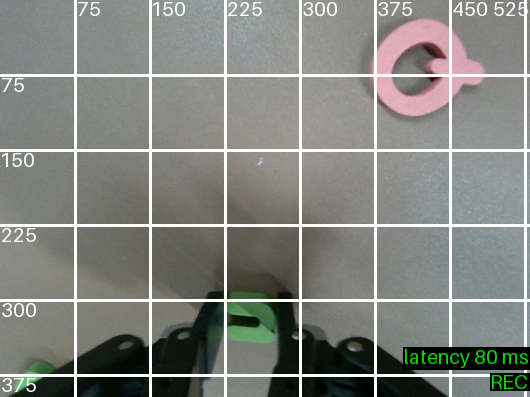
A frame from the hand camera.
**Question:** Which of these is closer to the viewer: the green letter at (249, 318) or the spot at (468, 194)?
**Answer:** the spot at (468, 194)

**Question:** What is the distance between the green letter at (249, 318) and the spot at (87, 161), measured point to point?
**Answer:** 10.8 centimetres

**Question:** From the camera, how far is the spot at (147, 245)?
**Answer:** 15.8 centimetres

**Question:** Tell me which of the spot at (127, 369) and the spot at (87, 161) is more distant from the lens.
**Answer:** the spot at (87, 161)

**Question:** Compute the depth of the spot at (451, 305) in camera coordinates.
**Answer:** 14.8 centimetres

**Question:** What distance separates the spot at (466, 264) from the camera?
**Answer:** 14.2 centimetres

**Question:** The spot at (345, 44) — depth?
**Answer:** 12.3 centimetres

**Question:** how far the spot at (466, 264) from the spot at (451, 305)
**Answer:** 2.1 centimetres

